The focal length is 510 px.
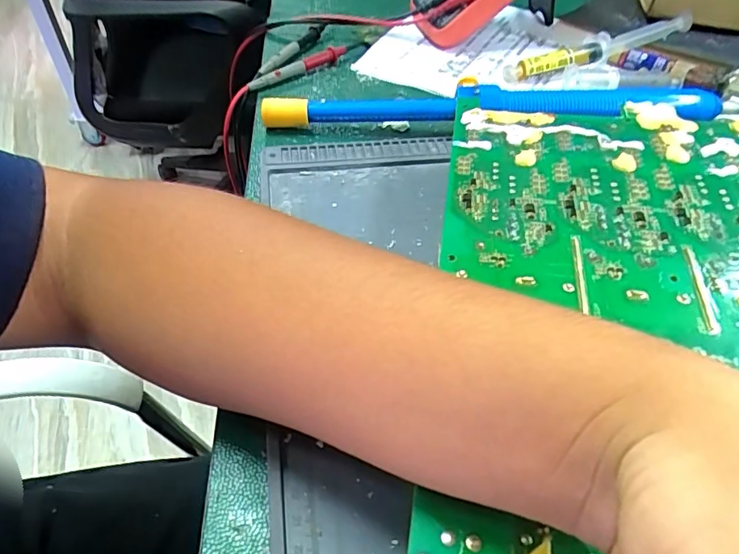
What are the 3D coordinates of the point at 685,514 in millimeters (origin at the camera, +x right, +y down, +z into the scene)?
(52, 39, 87)

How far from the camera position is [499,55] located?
0.47 m

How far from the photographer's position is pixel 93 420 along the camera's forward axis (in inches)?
40.42

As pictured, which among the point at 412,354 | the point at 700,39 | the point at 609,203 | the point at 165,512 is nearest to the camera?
the point at 412,354

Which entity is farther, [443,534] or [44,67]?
[44,67]

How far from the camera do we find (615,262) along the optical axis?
228mm

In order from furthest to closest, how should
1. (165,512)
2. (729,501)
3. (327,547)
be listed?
(165,512)
(327,547)
(729,501)

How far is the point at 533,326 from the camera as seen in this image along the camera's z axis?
5.12 inches

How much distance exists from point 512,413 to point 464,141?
19.9 centimetres

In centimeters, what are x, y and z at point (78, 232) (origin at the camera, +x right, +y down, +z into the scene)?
(-12.1, -1.8, 20.7)

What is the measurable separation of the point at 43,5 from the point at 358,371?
171.1 cm

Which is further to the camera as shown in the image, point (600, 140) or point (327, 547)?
point (600, 140)

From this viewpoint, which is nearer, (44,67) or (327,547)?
(327,547)

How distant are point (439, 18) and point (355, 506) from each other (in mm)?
439

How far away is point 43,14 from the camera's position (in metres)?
1.41

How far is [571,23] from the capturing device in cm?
51.6

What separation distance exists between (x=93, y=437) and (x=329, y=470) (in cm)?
102.2

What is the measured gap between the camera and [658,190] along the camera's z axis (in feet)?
0.85

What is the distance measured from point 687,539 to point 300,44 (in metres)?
0.48

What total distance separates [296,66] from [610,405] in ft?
1.30

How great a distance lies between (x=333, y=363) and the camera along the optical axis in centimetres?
15.1

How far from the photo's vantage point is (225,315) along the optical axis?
170mm

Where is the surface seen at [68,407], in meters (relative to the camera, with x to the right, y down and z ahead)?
(-0.625, 0.271, 1.031)
